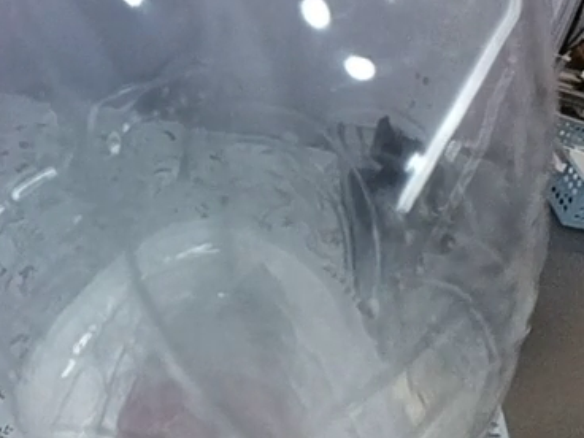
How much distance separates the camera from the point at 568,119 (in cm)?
85.1

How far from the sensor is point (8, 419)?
346 millimetres

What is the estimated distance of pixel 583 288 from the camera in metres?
0.642

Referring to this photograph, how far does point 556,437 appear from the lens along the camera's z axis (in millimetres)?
460

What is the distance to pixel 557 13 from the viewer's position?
670mm

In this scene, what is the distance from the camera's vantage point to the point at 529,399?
490mm

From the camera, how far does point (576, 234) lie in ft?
2.410

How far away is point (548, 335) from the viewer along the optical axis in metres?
0.564
